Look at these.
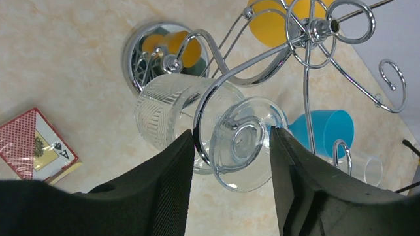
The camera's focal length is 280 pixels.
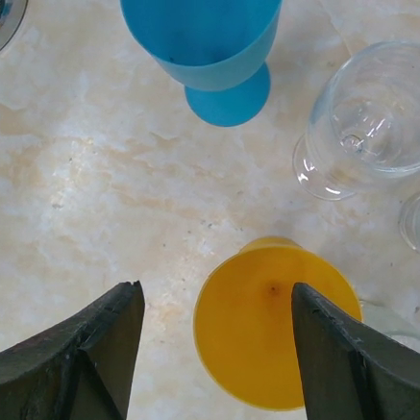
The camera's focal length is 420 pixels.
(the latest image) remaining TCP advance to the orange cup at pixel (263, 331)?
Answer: 0.017 m
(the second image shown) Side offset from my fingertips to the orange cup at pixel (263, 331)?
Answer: 0.024 m to the right
